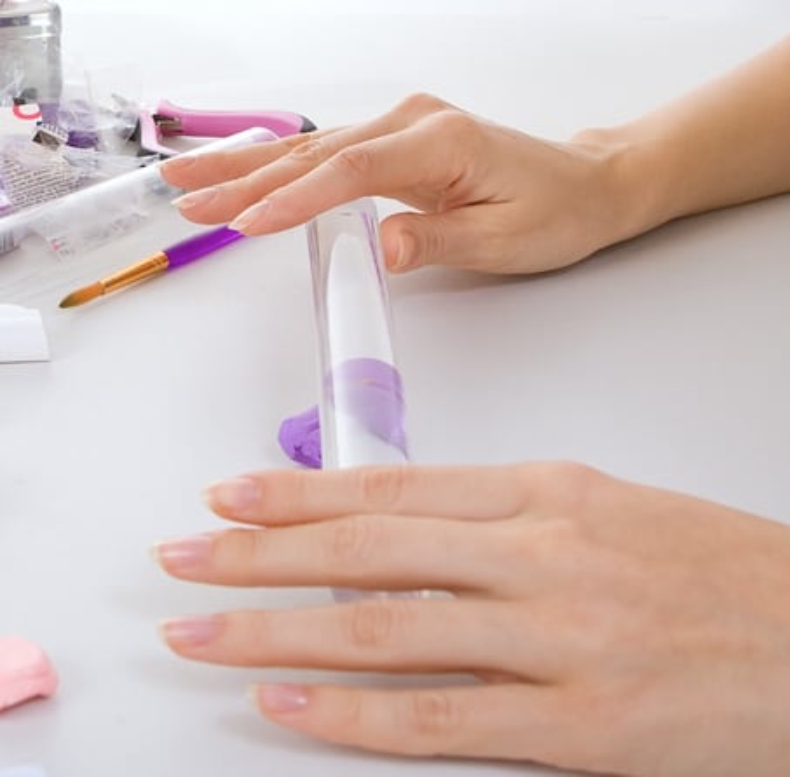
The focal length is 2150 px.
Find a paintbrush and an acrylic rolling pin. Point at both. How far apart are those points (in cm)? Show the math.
Paintbrush: pixel (156, 265), depth ~ 77.3 cm
Acrylic rolling pin: pixel (356, 345), depth ~ 67.5 cm
Offset across the image ~ 8.0 cm
Depth offset = 77.3 - 67.5 = 9.8 cm
Straight-line distance = sqrt(offset across the image**2 + depth offset**2) = sqrt(8.0**2 + 9.8**2) = 12.7 cm
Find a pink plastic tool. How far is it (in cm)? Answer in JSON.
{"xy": [210, 126], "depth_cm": 88.9}
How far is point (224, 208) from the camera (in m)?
0.759
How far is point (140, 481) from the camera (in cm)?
65.7
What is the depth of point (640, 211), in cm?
80.7
